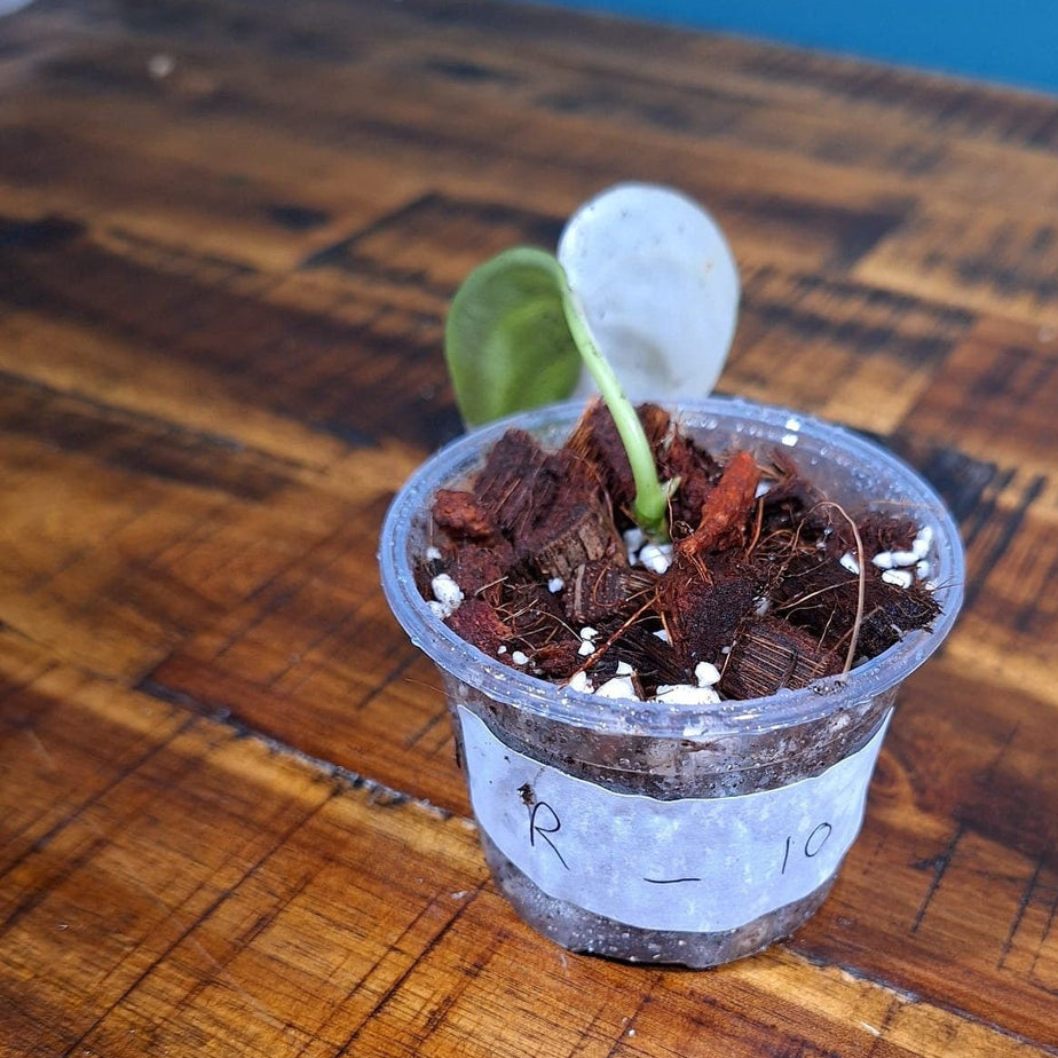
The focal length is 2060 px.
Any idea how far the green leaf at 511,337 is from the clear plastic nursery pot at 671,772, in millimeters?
approximately 83 mm

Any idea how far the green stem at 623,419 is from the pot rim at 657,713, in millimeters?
approximately 48 mm

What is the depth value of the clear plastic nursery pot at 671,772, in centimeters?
approximately 25 cm

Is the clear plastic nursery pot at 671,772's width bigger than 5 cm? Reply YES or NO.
YES

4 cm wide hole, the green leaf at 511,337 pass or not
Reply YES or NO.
YES

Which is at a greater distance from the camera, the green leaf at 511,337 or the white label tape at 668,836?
the green leaf

